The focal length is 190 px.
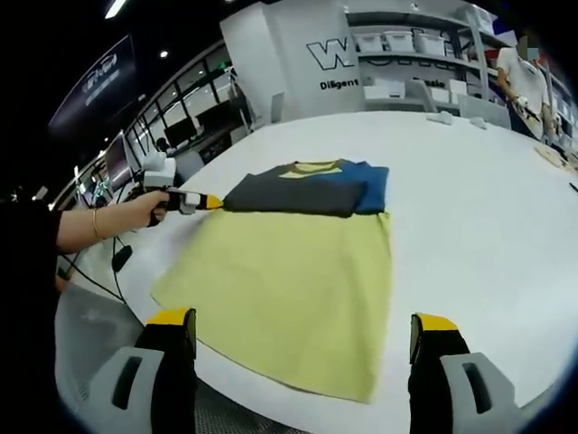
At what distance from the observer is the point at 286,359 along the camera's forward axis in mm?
152

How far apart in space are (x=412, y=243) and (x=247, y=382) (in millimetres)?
249

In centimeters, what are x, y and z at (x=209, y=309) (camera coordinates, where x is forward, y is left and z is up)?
(21.6, 12.0, -11.0)

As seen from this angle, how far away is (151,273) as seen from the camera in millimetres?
305

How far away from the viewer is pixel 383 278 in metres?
0.192

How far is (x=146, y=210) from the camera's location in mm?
259

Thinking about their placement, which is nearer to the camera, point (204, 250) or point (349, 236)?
point (349, 236)

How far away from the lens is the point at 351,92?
2039 mm

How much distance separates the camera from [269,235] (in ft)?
0.968

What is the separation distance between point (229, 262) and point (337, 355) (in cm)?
20.0

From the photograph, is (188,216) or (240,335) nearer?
(240,335)

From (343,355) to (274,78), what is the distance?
108.44 inches

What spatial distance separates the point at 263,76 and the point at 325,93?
2.900 feet

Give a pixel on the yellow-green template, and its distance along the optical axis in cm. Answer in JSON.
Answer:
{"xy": [290, 294], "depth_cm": 20.9}

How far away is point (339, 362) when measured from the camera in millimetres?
139

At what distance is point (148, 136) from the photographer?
375.4 centimetres

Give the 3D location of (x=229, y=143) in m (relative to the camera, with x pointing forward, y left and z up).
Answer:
(2.277, 0.939, 1.125)

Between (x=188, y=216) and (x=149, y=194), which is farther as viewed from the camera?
(x=188, y=216)
